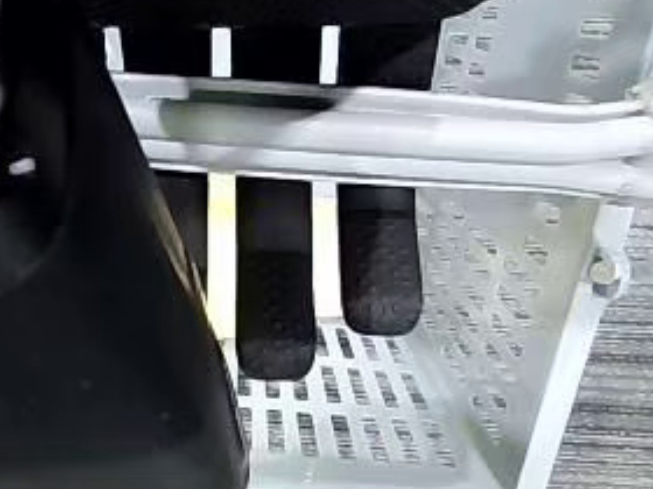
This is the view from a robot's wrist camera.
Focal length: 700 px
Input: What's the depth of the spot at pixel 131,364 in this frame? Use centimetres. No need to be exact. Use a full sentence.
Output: The spot at pixel 131,364 has a depth from the camera of 6 centimetres.
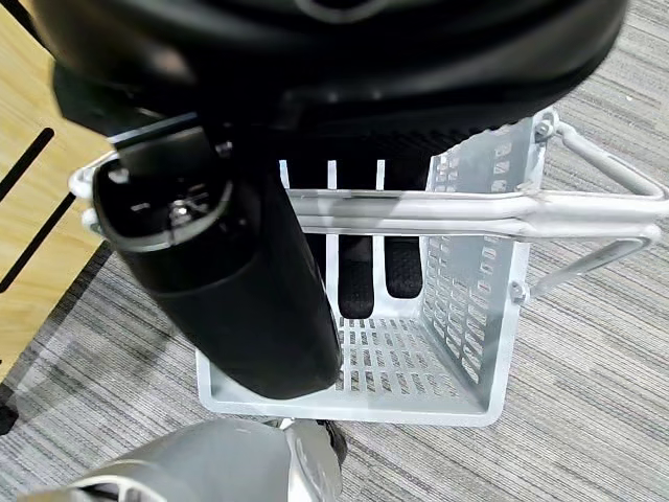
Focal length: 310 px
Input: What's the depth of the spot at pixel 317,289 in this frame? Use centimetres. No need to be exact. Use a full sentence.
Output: The spot at pixel 317,289 has a depth from the camera of 8 centimetres.
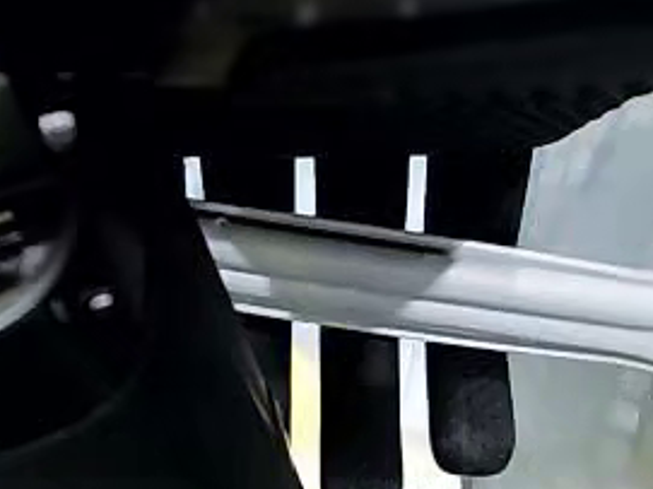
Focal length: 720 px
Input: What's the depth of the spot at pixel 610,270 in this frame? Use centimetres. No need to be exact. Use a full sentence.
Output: The spot at pixel 610,270 has a depth from the camera of 11 centimetres.
